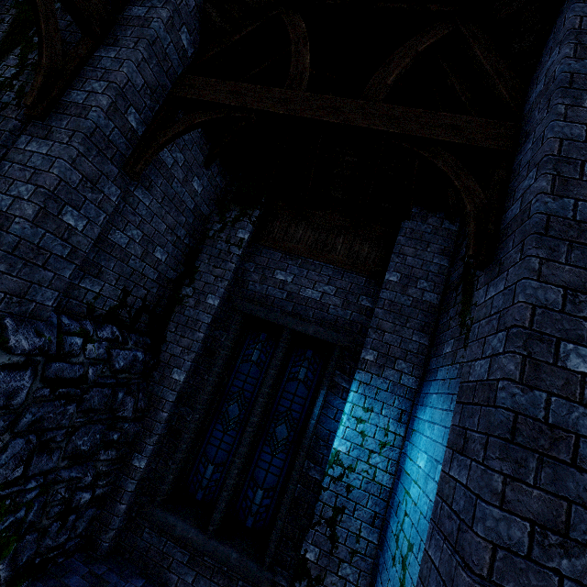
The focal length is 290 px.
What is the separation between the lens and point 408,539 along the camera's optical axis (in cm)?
343

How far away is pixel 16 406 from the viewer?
3.16m

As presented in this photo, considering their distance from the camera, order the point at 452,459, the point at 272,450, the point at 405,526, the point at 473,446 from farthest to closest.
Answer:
1. the point at 272,450
2. the point at 405,526
3. the point at 452,459
4. the point at 473,446

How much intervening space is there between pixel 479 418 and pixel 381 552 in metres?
3.57

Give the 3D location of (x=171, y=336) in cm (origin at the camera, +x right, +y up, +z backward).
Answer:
(-230, -81, -556)

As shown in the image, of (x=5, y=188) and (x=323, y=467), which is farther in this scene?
(x=323, y=467)

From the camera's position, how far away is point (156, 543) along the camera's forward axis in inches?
188

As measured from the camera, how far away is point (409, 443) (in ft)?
15.0

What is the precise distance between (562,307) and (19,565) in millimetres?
6376

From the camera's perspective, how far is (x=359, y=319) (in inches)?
215

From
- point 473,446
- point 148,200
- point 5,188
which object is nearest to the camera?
point 473,446

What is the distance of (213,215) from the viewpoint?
629cm

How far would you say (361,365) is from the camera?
4.93m

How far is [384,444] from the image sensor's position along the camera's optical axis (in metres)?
4.52

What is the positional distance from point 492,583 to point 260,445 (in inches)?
168

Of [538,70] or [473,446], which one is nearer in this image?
[473,446]

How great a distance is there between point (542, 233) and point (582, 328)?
72cm

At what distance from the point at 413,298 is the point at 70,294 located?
17.2 feet

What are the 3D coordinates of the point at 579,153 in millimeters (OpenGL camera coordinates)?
(2276, 1114, -2338)

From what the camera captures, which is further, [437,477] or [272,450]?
[272,450]

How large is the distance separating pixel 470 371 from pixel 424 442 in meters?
1.97

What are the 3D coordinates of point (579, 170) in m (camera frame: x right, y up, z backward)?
(2.23, 0.96, -2.29)

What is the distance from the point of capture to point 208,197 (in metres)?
6.20
